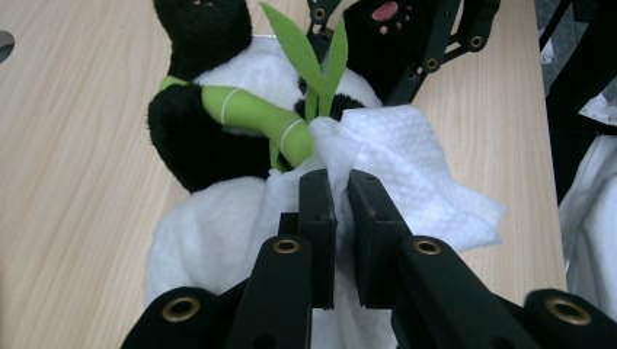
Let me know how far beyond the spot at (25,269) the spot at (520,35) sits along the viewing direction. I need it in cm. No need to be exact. 4cm
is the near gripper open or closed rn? It's mostly closed, with its jaws pinching a white cloth.
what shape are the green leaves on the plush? They're long and narrow, tapering to points in a V.
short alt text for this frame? Robot gripper with white wipe over plush panda
